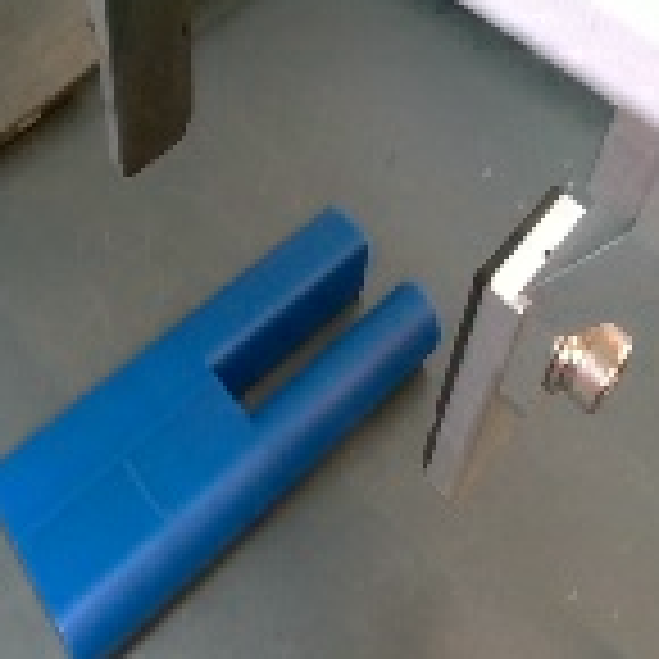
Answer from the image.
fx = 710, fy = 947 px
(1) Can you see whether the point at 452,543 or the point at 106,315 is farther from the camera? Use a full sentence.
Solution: In terms of distance to the camera, between the point at 452,543 and the point at 106,315 the larger belongs to the point at 106,315.
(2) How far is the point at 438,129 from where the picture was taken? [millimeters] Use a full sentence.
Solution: In camera coordinates, the point at 438,129 has a depth of 232 mm.
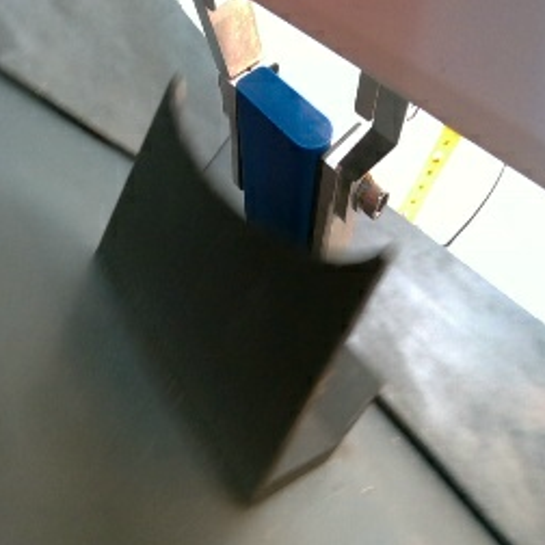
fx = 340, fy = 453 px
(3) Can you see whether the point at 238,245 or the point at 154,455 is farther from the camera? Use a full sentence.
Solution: In terms of distance to the camera, between the point at 238,245 and the point at 154,455 the larger belongs to the point at 238,245.
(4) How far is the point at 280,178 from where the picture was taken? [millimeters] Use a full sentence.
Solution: In camera coordinates, the point at 280,178 has a depth of 119 mm.
